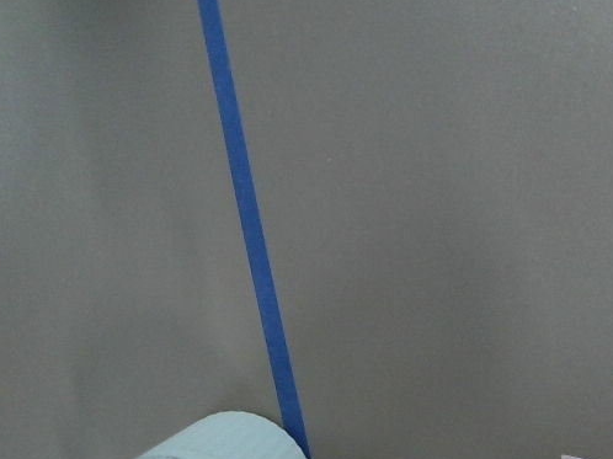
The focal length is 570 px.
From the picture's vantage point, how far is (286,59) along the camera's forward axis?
10.47 inches

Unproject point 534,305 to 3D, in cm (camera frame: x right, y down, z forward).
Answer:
(9.6, 3.2, 23.3)

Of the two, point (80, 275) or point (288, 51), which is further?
point (80, 275)

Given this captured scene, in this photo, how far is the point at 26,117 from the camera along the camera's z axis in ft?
1.013

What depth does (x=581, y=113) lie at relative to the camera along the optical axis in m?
0.228

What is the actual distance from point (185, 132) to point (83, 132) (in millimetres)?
58

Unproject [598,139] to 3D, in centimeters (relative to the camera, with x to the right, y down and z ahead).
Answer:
(11.9, -3.7, 22.6)

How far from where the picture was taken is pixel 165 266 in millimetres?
284

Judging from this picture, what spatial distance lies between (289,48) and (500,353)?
0.166m

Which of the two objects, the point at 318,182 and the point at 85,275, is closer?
the point at 318,182

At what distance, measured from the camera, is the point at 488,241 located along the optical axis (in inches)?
9.41

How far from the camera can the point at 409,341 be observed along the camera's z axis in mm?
249

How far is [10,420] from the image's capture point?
0.312 metres

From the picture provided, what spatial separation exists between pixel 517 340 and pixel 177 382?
0.162 meters

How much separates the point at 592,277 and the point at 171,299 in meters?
0.192

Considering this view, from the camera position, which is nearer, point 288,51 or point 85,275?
point 288,51

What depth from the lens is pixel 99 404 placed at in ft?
0.970

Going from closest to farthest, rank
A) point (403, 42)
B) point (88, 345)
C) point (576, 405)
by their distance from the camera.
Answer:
point (576, 405) < point (403, 42) < point (88, 345)

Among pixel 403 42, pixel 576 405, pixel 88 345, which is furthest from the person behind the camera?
pixel 88 345

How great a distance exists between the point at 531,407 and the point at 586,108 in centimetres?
12.6

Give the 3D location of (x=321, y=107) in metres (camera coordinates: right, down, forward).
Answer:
(0.007, -0.055, 0.261)

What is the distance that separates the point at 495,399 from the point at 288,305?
0.330 feet

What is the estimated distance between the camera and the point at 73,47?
300 millimetres
